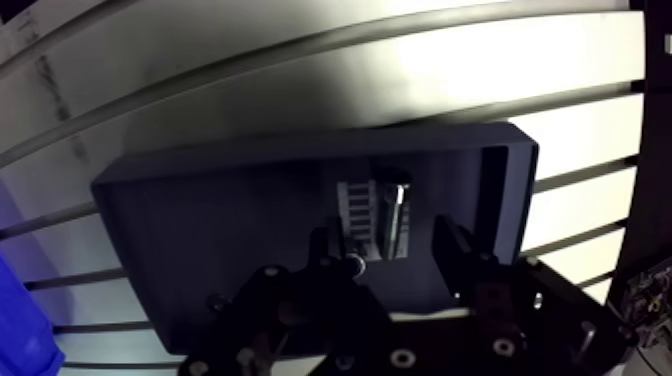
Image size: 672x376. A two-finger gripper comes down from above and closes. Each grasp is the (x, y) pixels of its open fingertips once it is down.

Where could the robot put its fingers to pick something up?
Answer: [[360, 201], [423, 193]]

